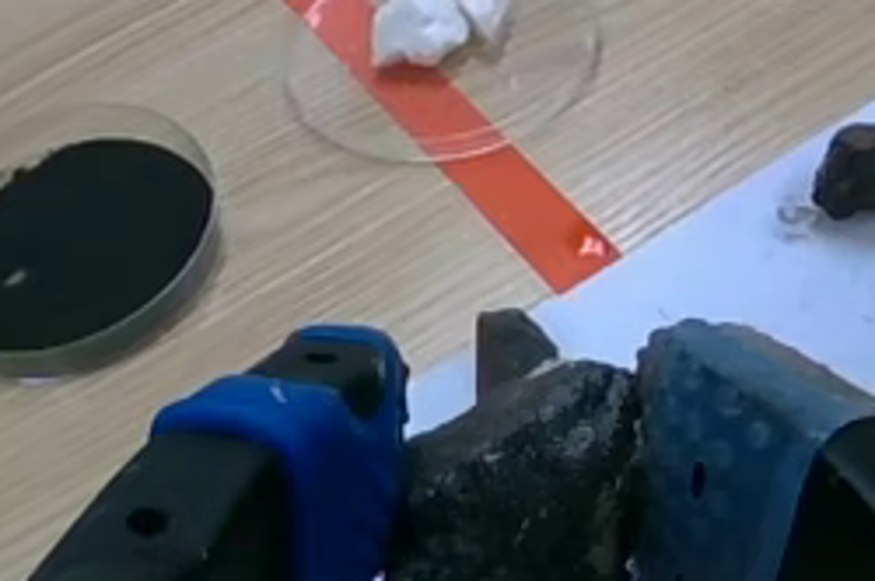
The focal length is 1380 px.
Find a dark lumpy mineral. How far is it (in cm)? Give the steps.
Pixel: (516, 526)
Edges: (416, 438), (629, 559)
Apparent size = sqrt((629 - 416)^2 + (559 - 438)^2) = 245 px
Actual size ≈ 2.5 cm
Depth = focal length * actual size / apparent size = 1380 * 2.5 / 245 = 14.1 cm
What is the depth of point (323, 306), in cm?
35.6
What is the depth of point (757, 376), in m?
0.123
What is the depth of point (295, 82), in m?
0.407
